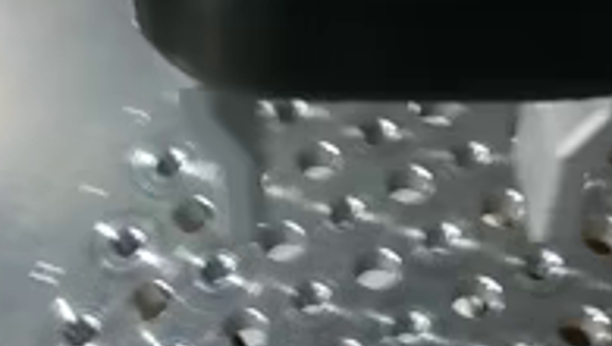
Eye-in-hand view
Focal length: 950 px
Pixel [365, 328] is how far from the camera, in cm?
approx. 18.0 cm

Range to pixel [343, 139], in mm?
approx. 202 mm

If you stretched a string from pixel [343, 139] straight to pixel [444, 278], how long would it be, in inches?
approx. 1.5 in

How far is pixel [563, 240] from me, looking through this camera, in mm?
approx. 185 mm

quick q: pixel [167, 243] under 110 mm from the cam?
no

